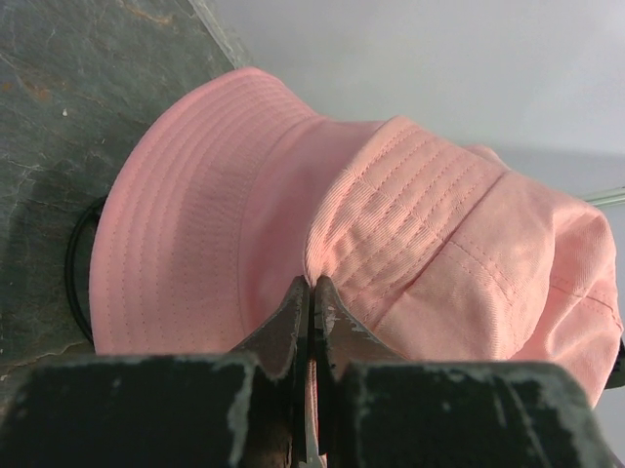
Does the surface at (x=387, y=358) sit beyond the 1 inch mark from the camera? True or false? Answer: True.
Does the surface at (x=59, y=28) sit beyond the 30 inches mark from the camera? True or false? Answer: False.
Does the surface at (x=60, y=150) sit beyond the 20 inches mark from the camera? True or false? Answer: False.
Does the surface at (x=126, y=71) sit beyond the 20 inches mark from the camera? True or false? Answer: False.
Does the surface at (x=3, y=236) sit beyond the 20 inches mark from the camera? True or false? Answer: False.
